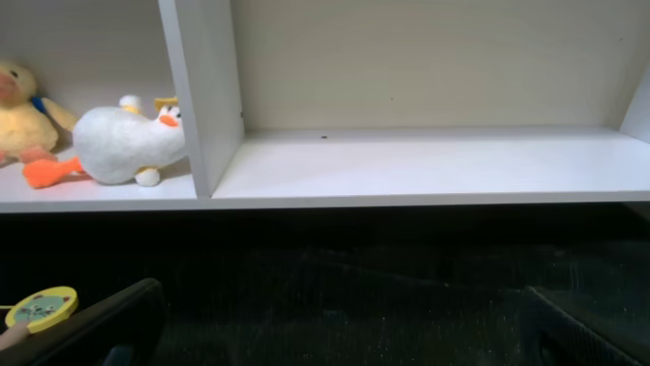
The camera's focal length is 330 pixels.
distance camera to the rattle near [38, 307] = 297 mm.
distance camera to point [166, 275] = 348 mm.
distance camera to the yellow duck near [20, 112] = 382 mm.
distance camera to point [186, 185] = 334 mm.
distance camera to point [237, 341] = 277 mm.
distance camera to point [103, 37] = 402 mm.
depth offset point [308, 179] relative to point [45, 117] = -61 mm.
